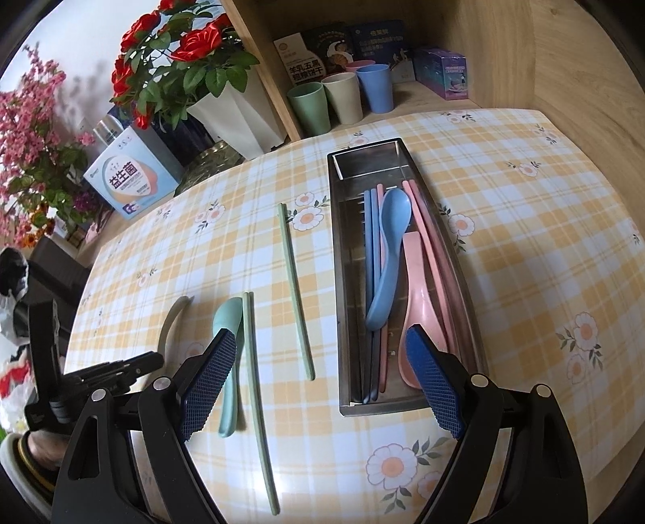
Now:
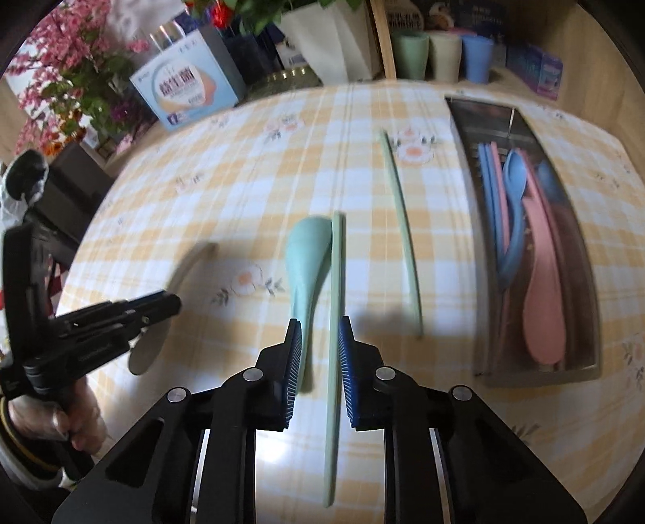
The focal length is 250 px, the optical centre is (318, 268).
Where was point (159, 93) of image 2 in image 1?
[110, 187]
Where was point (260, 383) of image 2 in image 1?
on the gripper
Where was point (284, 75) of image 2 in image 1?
[215, 150]
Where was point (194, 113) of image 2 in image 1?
[145, 202]
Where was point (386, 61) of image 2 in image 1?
[287, 125]
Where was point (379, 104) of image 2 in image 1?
[283, 172]
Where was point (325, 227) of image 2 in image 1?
[237, 307]
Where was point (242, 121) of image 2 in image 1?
[180, 211]
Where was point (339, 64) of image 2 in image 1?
[250, 138]
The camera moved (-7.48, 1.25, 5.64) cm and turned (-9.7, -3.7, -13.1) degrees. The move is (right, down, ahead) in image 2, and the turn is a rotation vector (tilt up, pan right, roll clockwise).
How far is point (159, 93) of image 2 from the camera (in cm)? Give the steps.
Match in image 1: (110, 187)
Lens distortion: too large to triangulate
Depth ≈ 43.6 cm
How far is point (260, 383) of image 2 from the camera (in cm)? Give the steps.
Match in image 1: it moves with the camera, so can't triangulate
Depth ≈ 7.3 cm
